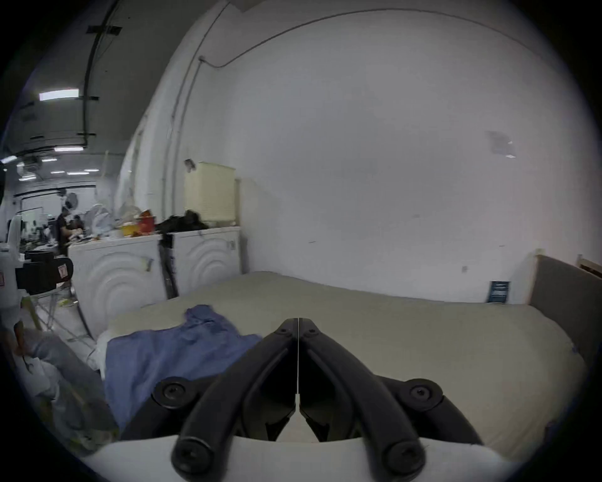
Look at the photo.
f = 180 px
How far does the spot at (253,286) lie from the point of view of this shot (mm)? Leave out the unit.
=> 1034
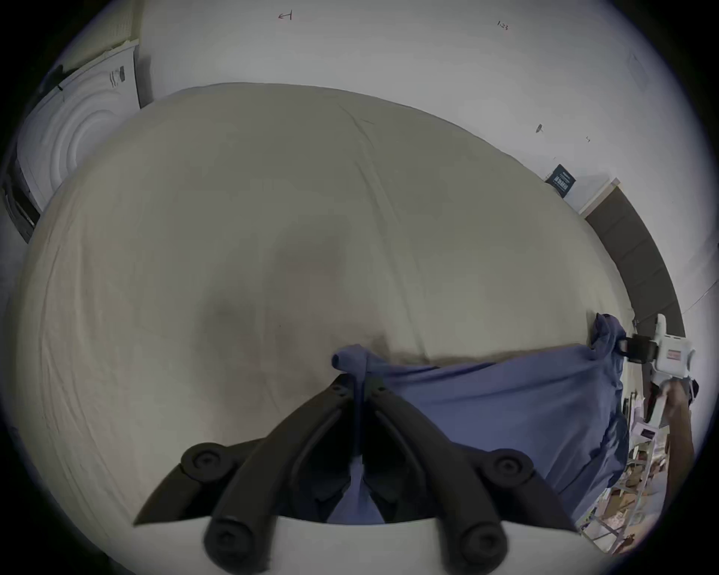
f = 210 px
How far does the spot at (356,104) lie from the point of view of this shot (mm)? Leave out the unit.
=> 380
